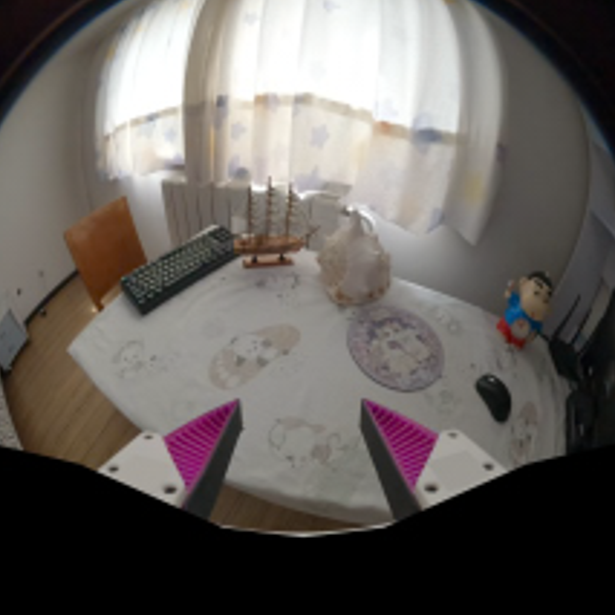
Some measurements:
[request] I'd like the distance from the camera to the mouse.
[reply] 392 mm.
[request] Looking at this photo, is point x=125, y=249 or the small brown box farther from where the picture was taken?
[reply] Not visible.
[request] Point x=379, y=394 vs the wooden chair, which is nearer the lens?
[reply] Point x=379, y=394.
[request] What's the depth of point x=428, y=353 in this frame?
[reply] 497 mm.
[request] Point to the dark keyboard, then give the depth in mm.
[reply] x=177, y=272, 545 mm
